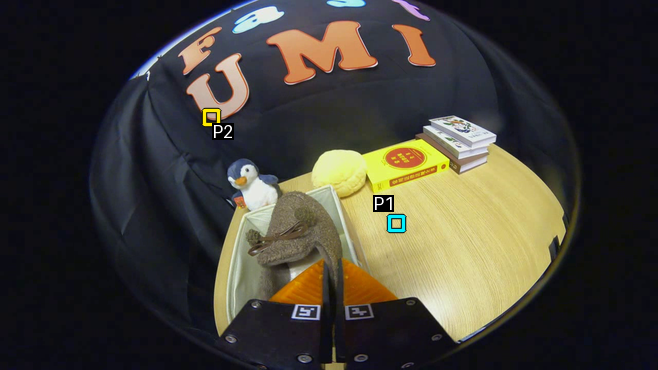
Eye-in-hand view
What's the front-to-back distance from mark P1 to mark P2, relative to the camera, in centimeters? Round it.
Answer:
16 cm
